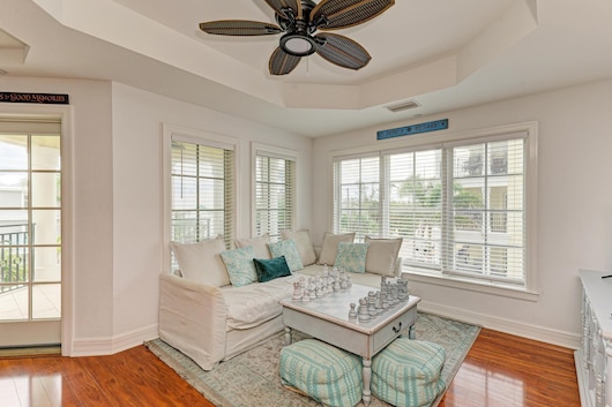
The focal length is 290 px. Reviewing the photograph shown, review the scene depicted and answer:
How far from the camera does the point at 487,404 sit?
1.96 metres

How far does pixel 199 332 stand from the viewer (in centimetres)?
254

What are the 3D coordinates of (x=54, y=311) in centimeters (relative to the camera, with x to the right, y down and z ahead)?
(-240, 104, 289)

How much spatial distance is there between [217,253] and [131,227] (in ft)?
2.87

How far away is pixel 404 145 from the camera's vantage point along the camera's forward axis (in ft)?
12.8

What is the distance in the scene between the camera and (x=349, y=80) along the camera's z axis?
10.7ft

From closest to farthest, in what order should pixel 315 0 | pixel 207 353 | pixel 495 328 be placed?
pixel 315 0 → pixel 207 353 → pixel 495 328

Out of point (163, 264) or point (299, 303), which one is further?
point (163, 264)

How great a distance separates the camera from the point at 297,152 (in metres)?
4.71

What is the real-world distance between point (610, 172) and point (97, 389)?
15.0 ft

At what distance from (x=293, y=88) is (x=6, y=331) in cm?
373

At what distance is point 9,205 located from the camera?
9.32 ft

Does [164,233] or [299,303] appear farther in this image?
[164,233]

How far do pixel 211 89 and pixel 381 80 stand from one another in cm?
183

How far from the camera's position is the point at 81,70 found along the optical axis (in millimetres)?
2528

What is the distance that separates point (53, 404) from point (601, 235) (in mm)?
4548

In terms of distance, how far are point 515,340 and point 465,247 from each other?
1.02 m

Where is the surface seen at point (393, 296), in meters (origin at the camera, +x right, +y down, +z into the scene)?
(0.73, 0.78, 2.43)

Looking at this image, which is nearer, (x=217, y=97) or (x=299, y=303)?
(x=299, y=303)

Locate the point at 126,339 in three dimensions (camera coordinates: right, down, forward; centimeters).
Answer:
(-169, 128, 282)

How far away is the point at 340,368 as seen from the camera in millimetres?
1904

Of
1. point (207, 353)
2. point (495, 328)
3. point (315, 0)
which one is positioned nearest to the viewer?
point (315, 0)

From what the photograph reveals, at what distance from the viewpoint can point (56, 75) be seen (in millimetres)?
2646
